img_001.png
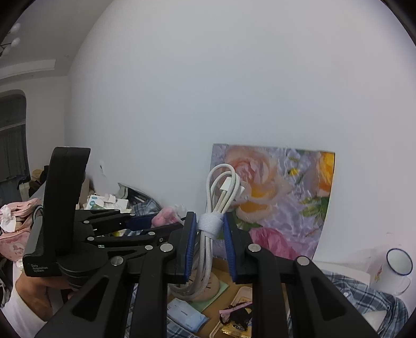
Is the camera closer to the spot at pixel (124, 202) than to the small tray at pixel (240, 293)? Nope.
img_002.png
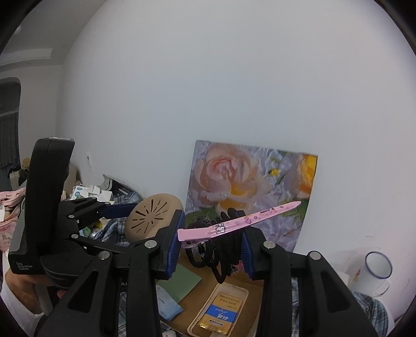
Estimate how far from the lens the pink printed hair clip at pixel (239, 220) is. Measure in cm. 10.2
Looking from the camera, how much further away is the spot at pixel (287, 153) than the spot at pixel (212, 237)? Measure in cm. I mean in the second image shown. 20.0
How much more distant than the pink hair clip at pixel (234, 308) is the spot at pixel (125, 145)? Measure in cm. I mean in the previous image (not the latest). 48.2
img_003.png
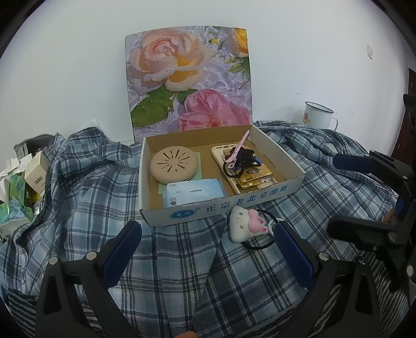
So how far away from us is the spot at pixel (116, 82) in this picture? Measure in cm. 29.7
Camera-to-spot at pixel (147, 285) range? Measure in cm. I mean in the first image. 4.8
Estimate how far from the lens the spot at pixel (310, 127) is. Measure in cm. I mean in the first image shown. 28.9
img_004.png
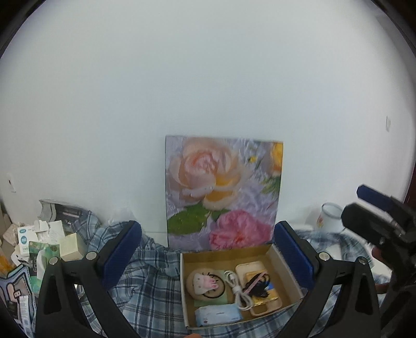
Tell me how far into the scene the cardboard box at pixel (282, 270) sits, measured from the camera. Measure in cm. 30.5
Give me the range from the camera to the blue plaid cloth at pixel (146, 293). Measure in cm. 23.6
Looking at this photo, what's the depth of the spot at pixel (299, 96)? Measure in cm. 36.0
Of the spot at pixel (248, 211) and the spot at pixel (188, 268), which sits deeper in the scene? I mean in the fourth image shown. spot at pixel (248, 211)
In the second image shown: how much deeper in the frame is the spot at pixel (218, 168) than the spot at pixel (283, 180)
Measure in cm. 7.7
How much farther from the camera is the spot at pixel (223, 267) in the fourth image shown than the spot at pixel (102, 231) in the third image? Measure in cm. 15.9
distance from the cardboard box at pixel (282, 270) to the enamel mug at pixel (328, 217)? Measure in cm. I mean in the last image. 25.8
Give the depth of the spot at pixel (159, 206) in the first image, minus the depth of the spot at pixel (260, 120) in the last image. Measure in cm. 23.4
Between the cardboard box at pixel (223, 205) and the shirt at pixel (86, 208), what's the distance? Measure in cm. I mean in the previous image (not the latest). 20.0
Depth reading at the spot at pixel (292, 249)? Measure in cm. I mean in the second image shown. 28.1
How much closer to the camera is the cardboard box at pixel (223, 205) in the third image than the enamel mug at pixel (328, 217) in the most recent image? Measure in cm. 21.1
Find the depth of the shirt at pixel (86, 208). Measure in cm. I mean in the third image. 18.3
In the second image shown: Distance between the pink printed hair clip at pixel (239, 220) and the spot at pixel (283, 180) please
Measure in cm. 23.8
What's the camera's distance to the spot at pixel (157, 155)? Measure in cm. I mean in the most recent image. 37.2
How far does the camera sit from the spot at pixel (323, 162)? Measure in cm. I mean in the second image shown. 27.6
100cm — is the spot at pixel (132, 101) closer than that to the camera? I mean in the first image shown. Yep.
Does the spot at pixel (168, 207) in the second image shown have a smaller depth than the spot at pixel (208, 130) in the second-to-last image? Yep.
